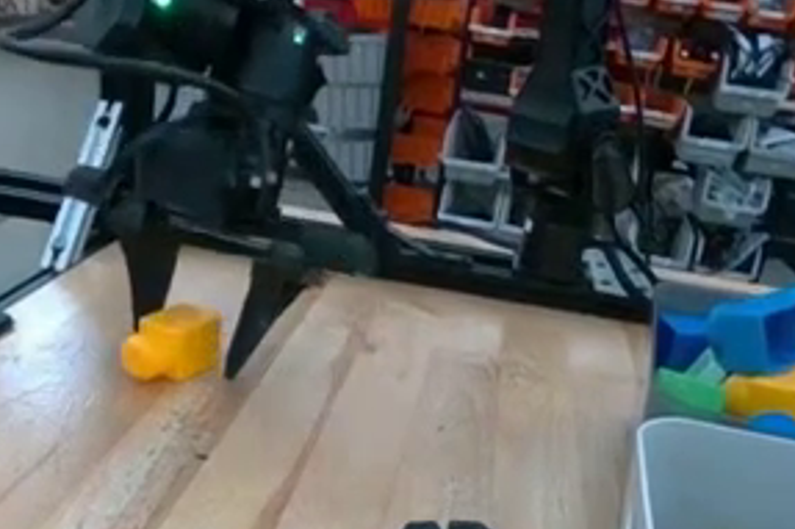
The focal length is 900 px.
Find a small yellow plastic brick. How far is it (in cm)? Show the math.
Pixel: (173, 347)
Edge pixels: (123, 343), (220, 343)
Span in the image = 220 - 123 = 97 px
Physical span ≈ 5.7 cm
Depth = focal length · physical span / span in the image = 900 · 5.7 / 97 = 52.9 cm
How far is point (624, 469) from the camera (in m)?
0.498
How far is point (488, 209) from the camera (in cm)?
249.4
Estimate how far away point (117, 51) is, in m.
0.444
